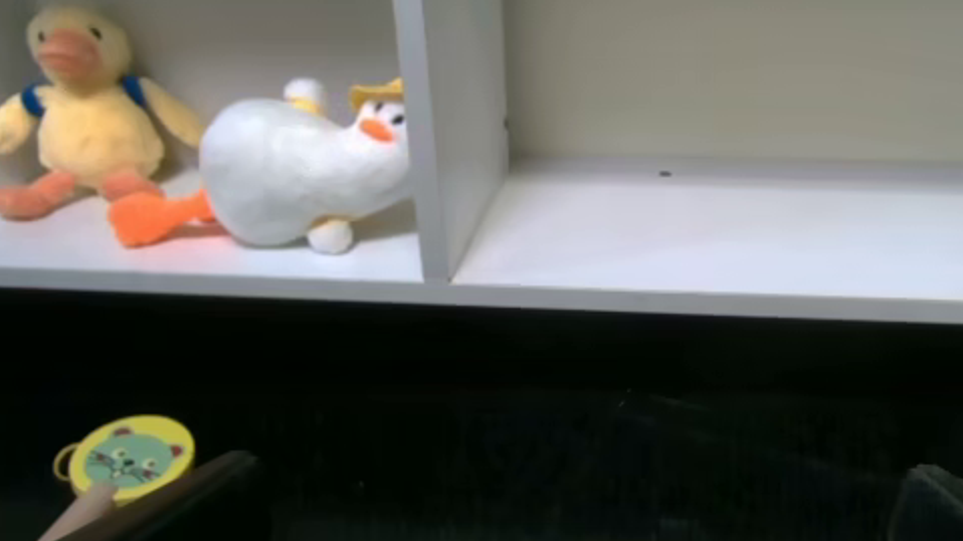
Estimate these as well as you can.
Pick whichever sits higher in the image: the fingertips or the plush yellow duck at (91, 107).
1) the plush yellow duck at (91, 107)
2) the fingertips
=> 1
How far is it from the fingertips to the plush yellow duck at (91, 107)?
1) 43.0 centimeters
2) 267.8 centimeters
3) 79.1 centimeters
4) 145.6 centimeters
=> 1
